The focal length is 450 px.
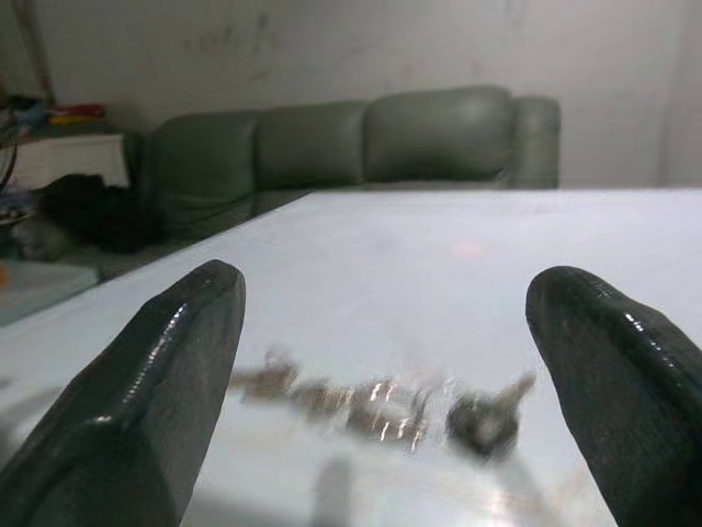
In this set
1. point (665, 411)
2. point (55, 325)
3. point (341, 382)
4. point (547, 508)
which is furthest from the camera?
point (55, 325)

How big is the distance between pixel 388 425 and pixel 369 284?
213mm

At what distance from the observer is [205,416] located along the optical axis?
0.254ft

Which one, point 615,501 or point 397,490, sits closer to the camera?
point 615,501

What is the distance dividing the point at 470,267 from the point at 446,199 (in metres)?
0.378

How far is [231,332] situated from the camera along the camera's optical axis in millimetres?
92

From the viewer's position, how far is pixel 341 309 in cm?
38.5

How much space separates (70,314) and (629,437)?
45.4 centimetres

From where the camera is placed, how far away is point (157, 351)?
0.209 feet

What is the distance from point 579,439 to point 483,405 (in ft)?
0.549

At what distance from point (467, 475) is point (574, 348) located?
141 mm

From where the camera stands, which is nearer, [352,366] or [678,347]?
[678,347]

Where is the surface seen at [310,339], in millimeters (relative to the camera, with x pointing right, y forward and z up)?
(-30, 331, -59)

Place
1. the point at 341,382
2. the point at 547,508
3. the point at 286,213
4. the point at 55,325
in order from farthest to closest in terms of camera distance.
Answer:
1. the point at 286,213
2. the point at 55,325
3. the point at 341,382
4. the point at 547,508

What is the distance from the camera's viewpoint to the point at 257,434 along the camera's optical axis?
0.235 meters

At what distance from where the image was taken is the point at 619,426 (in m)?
0.070

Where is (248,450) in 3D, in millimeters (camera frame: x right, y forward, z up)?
(-52, 224, -96)

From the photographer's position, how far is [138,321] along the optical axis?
7.0 centimetres

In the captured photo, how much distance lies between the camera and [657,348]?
6.6cm

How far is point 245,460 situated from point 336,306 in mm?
184

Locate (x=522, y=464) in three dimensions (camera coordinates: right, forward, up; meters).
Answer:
(0.078, 0.202, -0.093)

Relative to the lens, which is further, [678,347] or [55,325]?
[55,325]

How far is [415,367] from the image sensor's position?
28.5cm
